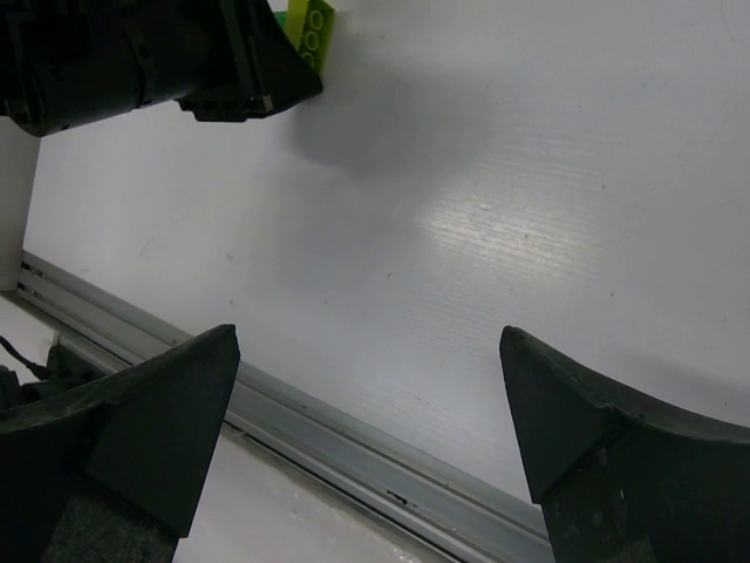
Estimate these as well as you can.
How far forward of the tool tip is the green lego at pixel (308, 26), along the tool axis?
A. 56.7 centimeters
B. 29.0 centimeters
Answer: B.
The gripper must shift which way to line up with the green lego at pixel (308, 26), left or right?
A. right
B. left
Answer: B.
